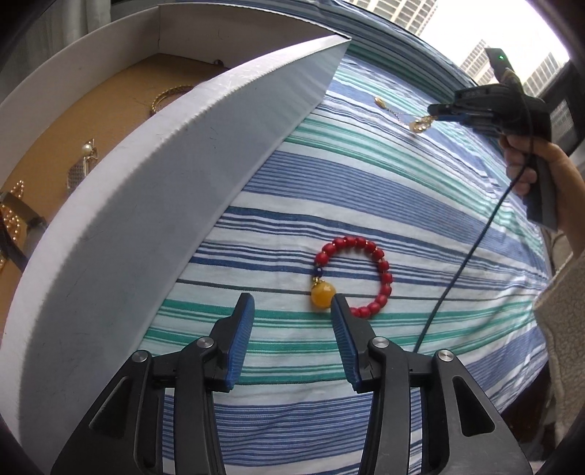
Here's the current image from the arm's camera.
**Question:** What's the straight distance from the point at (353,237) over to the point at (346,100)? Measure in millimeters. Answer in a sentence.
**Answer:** In the real scene, the point at (353,237) and the point at (346,100) are separated by 224 mm, point to point.

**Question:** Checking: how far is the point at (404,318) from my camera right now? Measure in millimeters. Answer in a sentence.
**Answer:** Looking through the camera, the point at (404,318) is about 166 mm away.

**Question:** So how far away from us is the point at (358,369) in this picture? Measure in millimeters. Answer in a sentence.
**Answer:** In camera coordinates, the point at (358,369) has a depth of 69 mm.

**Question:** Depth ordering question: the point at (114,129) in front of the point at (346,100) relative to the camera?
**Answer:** Yes.

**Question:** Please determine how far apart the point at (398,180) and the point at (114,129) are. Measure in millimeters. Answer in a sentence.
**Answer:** The Euclidean distance from the point at (398,180) to the point at (114,129) measures 315 mm.

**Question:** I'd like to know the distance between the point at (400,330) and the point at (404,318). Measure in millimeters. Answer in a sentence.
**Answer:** The vector from the point at (400,330) to the point at (404,318) has a length of 12 mm.

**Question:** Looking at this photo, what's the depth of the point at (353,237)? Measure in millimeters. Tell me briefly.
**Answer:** The camera depth at the point at (353,237) is 177 mm.

